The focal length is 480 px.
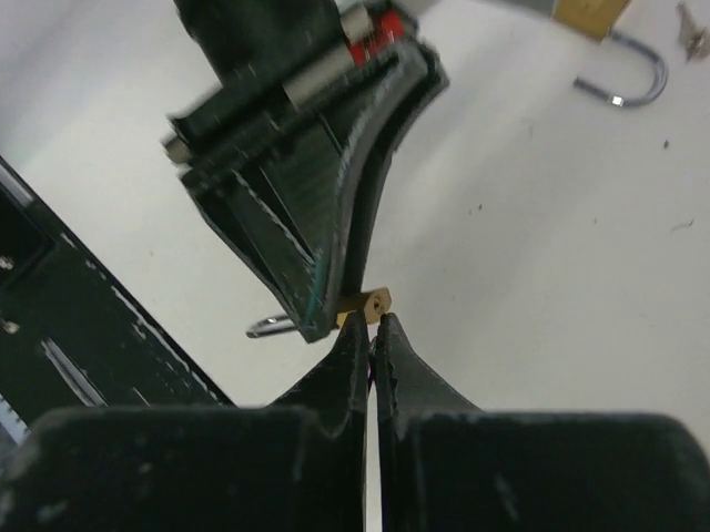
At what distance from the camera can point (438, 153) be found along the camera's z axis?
0.372 m

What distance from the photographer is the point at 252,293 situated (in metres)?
0.369

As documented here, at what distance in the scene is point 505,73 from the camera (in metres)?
0.380

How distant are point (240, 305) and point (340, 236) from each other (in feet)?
0.660

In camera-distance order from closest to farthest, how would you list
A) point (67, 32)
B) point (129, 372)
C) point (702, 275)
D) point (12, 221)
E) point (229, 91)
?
point (229, 91)
point (702, 275)
point (129, 372)
point (12, 221)
point (67, 32)

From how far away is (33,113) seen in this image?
447 mm

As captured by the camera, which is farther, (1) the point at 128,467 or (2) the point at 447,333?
(2) the point at 447,333

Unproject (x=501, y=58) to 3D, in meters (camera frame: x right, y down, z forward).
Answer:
(0.120, -0.170, 0.385)

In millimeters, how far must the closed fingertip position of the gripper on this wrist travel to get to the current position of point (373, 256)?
212

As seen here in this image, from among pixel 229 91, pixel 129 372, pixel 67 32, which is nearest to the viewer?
pixel 229 91

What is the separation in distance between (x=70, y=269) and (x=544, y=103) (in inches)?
15.78

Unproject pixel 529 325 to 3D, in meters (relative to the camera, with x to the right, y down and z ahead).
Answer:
(0.123, 0.042, 0.329)

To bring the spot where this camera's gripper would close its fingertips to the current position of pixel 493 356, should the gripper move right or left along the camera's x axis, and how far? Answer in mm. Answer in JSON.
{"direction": "right", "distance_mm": 90}

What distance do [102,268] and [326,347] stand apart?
19.7 cm

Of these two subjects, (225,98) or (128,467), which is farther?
(225,98)

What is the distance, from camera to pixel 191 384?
357mm

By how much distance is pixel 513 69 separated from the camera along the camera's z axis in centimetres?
38.0

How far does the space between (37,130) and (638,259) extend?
51.1 cm

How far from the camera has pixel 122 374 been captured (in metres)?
0.366

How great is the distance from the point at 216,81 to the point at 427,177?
0.678ft

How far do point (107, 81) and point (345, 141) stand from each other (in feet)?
1.208

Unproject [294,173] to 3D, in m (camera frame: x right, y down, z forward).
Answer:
(-0.023, -0.035, 0.185)

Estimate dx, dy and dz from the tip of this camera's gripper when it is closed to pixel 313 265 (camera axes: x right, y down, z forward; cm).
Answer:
(-2.3, -1.8, 4.7)

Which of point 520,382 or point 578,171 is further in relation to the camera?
point 578,171

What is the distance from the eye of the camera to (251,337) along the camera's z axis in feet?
1.179

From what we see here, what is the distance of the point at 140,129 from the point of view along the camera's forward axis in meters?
0.424

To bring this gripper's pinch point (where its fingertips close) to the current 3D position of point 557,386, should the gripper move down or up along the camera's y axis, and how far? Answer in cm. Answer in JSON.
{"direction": "down", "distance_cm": 6.4}
